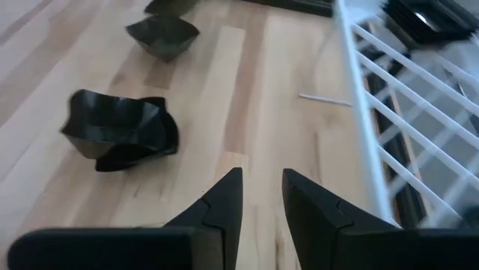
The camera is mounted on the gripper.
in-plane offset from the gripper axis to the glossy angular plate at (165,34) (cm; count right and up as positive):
[-13, 7]
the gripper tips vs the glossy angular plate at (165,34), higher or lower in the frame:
lower
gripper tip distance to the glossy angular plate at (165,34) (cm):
35
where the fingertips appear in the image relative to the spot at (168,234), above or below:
above
